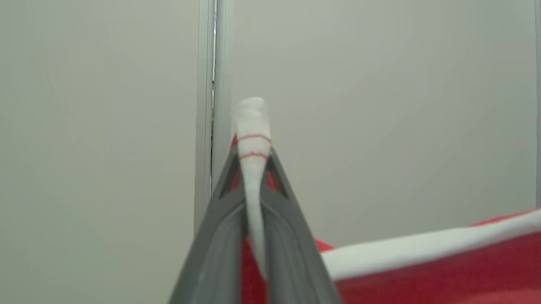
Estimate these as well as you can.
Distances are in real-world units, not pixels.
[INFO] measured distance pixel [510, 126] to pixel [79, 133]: 114.1 cm
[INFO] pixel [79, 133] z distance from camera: 52.0 cm
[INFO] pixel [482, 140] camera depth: 87.2 cm
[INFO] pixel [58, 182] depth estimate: 51.2 cm
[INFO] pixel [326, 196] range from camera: 70.0 cm
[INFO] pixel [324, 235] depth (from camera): 70.1 cm
